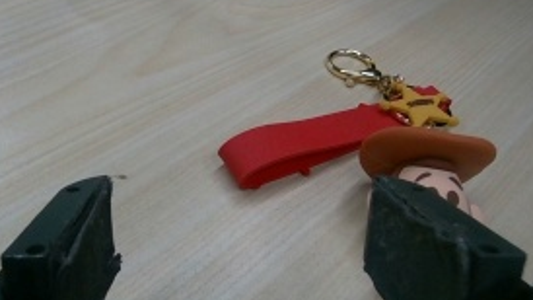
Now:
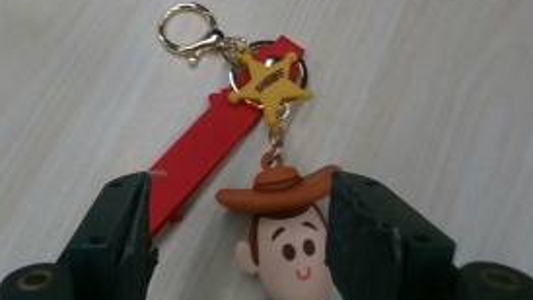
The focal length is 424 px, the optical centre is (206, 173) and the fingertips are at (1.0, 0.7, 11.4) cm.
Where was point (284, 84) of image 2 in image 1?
[433, 109]
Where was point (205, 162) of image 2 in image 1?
[344, 137]
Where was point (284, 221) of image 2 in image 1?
[433, 169]
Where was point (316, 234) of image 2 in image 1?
[459, 190]
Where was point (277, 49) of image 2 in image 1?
[427, 91]
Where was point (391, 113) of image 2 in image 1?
[528, 174]
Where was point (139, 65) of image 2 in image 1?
[303, 73]
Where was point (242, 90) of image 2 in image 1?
[393, 103]
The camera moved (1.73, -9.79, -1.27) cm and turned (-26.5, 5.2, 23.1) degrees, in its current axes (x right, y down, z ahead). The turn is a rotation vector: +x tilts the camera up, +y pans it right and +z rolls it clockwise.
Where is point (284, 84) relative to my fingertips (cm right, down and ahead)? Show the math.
Match in image 1: (433, 109)
Lens distortion: small
With the camera's turn undone = (433, 109) rotated by (26.5, -5.2, -23.1) degrees = (341, -215)
Parallax in y = -215 − 84 = -299 px
Pixels from centre = -215 − 173 = -388 px
Depth = (focal length × move down − pixels from centre × move ahead) ÷ parallax = (424 × (-9.79) − (-388) × (-1.27)) ÷ (-299) = (-4150.96 − 492.76) ÷ (-299) = -4643.72 ÷ (-299) = 15.5 cm
Right of the camera = (x − centre x) × depth ÷ focal length = (284 − 206) × 15.5 ÷ 424 = 2.9 cm
Down from the camera = (y − centre y) × depth ÷ focal length = (84 − 173) × 15.5 ÷ 424 = -3.3 cm
From the fingertips = (right, down, depth) − fingertips = (2.9, -3.3, 15.5) − (1.0, 0.7, 11.4) = (1.9, -4.0, 4.1) cm
Between the fingers? no
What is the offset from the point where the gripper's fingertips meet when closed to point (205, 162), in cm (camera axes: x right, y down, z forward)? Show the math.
Match in image 1: (344, 137)
Lens distortion: small
With the camera's turn undone = (344, 137) rotated by (26.5, -5.2, -23.1) degrees = (252, -133)
Parallax in y = -133 − 162 = -295 px
Pixels from centre = -133 − 173 = -306 px
Depth = (focal length × move down − pixels from centre × move ahead) ÷ parallax = (424 × (-9.79) − (-306) × (-1.27)) ÷ (-295) = (-4150.96 − 388.62) ÷ (-295) = -4539.58 ÷ (-295) = 15.4 cm
Right of the camera = (x − centre x) × depth ÷ focal length = (205 − 206) × 15.4 ÷ 424 = 0.0 cm
Down from the camera = (y − centre y) × depth ÷ focal length = (162 − 173) × 15.4 ÷ 424 = -0.4 cm
From the fingertips = (right, down, depth) − fingertips = (0.0, -0.4, 15.4) − (1.0, 0.7, 11.4) = (-1.0, -1.1, 4.0) cm
Between the fingers? no
